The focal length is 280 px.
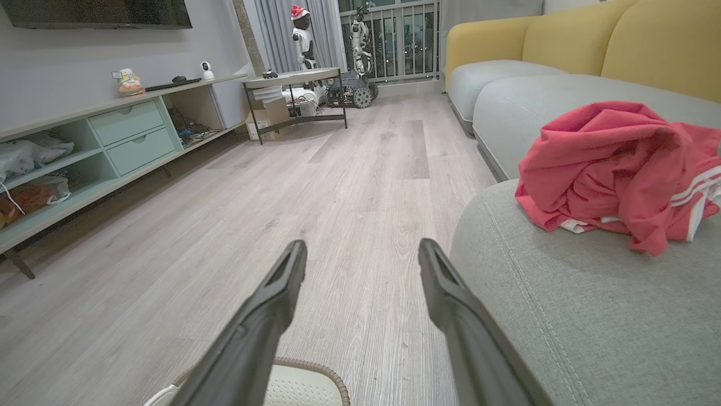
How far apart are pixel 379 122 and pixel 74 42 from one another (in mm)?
2059

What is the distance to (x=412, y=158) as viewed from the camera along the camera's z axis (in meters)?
1.63

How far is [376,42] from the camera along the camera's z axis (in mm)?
3797

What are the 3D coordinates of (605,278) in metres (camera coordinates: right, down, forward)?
(0.249, 0.076, 0.281)

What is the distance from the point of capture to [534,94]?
1.06 meters

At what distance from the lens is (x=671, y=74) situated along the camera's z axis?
1.00 meters

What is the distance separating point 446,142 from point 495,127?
615 millimetres

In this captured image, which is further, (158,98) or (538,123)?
(158,98)

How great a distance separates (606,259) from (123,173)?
1.84 m

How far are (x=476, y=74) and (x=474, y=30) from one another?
1.01 metres

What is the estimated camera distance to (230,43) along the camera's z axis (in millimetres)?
2787

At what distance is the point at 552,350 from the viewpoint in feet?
0.82

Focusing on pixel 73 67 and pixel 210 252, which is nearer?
pixel 210 252

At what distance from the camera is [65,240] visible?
1.31m

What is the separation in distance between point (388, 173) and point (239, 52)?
2442 millimetres

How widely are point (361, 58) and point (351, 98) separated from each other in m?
0.45

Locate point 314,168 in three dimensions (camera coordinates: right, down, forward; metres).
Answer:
(-0.277, -0.211, 1.707)

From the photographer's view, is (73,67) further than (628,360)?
Yes

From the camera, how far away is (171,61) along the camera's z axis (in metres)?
2.11

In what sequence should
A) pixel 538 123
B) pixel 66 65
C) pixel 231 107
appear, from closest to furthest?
pixel 538 123 < pixel 66 65 < pixel 231 107

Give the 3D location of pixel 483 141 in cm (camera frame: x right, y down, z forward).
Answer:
(61.7, -30.9, 140.3)

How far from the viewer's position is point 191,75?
229.0cm

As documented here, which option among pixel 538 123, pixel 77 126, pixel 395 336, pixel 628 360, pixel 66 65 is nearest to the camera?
pixel 628 360
